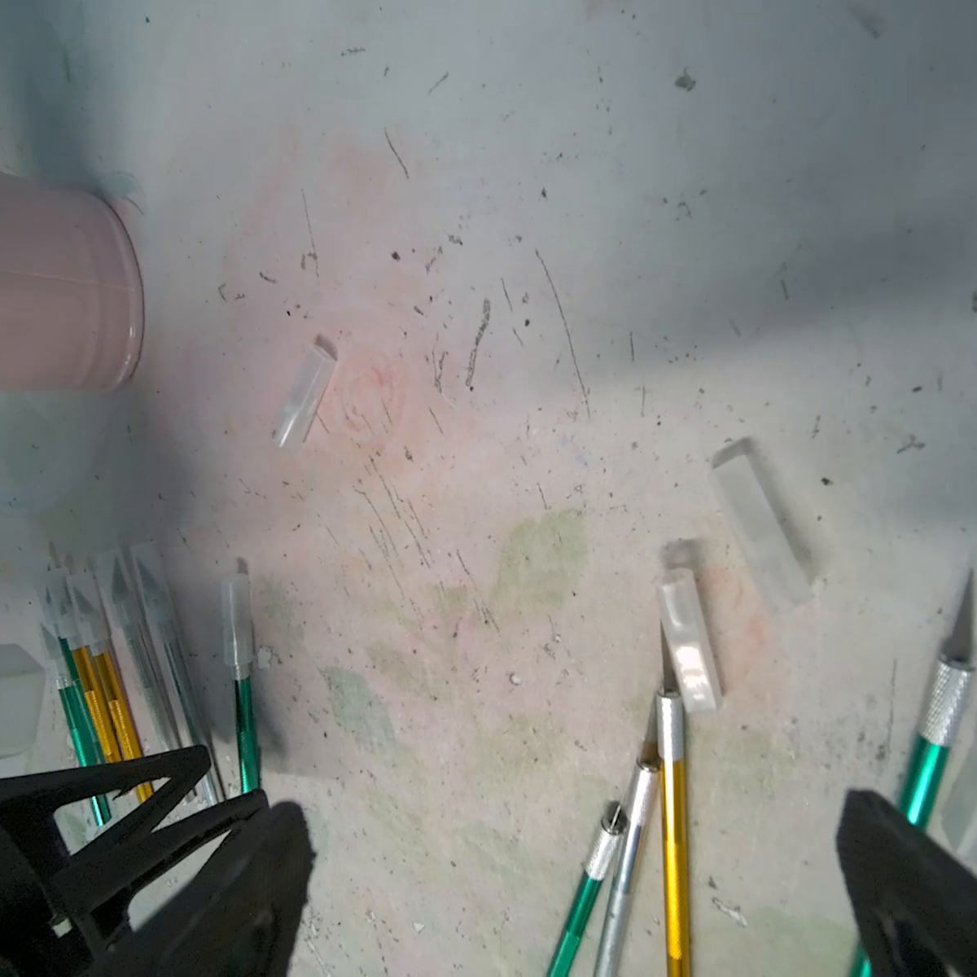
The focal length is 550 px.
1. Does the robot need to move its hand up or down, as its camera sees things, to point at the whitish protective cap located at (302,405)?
up
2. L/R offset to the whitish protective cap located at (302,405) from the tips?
4.2 in to the left
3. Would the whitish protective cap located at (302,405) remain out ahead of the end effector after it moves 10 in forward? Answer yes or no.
no
